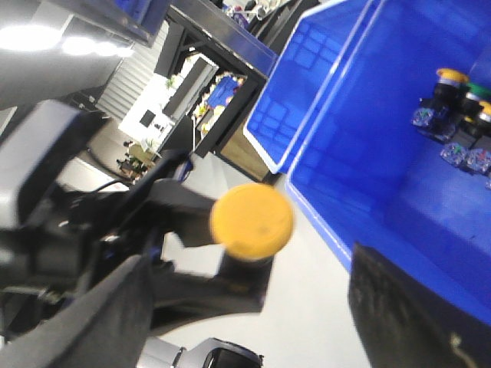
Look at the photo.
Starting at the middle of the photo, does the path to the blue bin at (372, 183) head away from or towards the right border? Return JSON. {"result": "towards"}
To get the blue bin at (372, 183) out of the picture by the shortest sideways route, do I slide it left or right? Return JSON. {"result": "right"}
